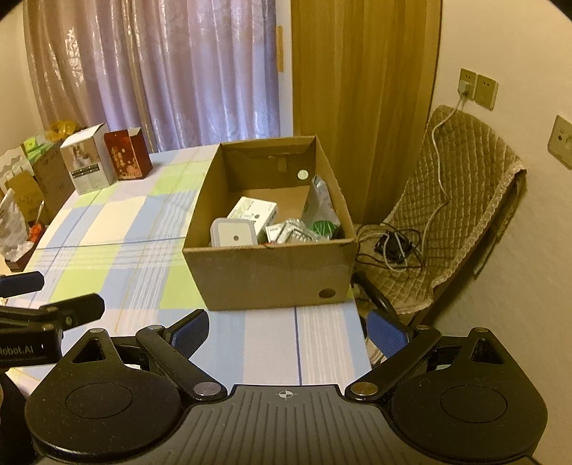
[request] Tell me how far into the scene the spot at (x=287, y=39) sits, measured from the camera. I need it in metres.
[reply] 0.709
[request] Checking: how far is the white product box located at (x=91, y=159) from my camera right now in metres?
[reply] 0.600
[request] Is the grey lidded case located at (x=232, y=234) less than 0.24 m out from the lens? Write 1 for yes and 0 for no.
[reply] 0
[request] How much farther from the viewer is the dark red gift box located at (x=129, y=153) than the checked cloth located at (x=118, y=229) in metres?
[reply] 0.087
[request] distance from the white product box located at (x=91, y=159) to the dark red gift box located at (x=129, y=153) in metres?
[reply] 0.131
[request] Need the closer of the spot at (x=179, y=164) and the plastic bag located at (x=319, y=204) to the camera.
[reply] plastic bag located at (x=319, y=204)
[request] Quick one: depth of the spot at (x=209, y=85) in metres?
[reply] 1.353
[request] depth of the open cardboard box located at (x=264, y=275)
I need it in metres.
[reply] 0.333
